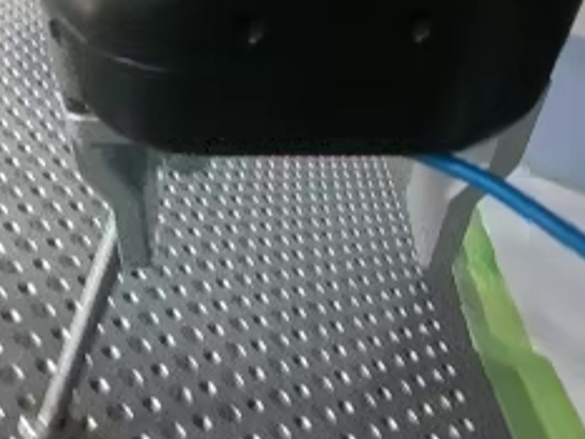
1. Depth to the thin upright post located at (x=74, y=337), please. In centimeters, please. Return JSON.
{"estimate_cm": 22}
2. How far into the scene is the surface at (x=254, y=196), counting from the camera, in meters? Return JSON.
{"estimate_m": 0.47}
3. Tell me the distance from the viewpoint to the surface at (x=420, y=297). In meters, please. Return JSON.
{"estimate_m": 0.45}
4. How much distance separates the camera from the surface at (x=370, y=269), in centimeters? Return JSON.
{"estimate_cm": 45}
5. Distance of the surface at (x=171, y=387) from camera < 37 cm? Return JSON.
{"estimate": true}
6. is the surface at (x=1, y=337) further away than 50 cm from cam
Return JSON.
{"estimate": false}
